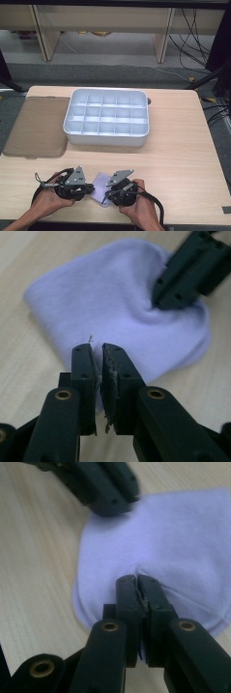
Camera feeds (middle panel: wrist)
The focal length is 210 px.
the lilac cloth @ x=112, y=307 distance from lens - 0.114m
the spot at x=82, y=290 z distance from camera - 0.111m
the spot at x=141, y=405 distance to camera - 0.064m
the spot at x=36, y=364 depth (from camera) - 0.118m
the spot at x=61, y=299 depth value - 0.107m
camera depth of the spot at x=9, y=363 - 0.116m
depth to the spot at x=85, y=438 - 0.106m
